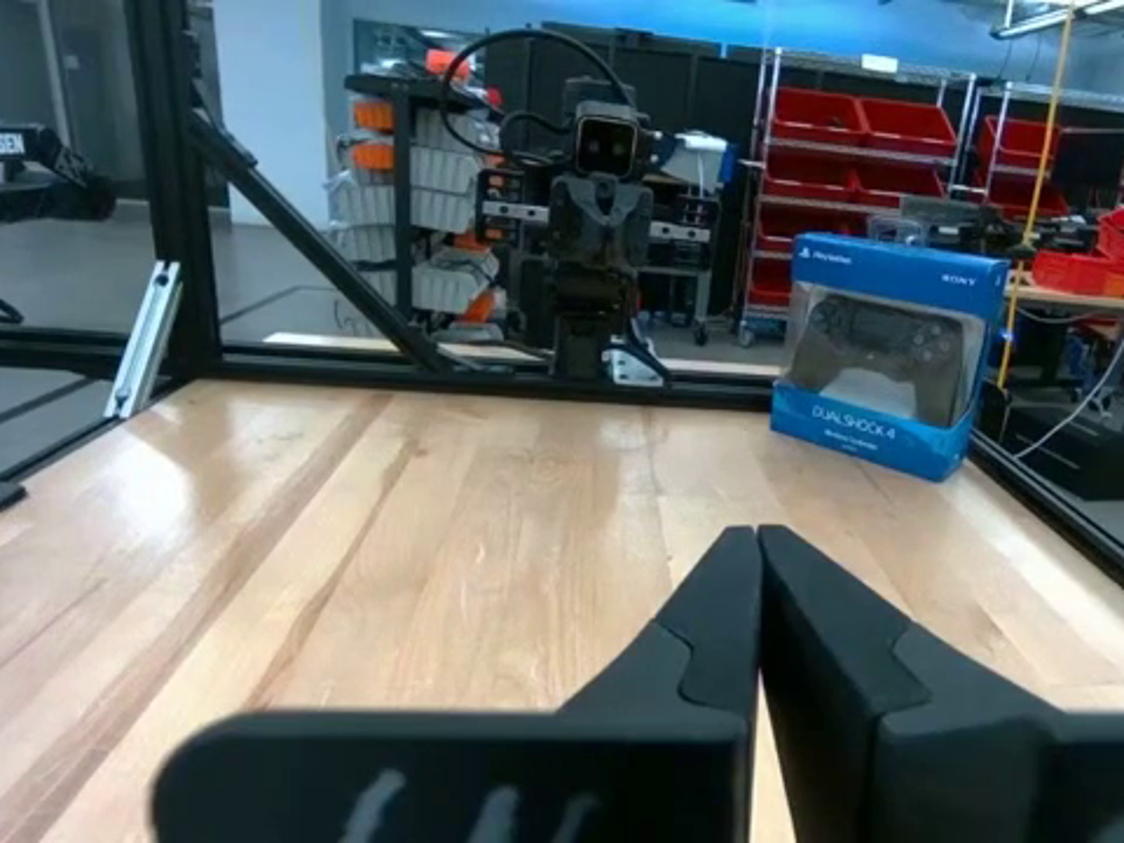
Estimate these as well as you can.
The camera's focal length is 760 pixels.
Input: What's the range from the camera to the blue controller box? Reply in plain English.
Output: In this image, the depth of the blue controller box is roughly 24.5 inches.
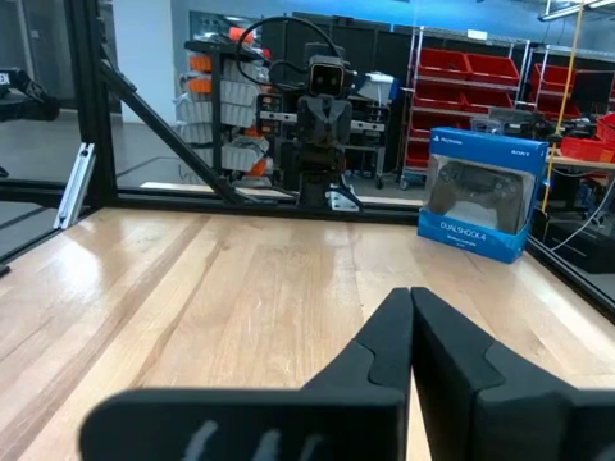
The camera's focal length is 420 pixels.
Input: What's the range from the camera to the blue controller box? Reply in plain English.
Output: In this image, the depth of the blue controller box is roughly 24.5 inches.
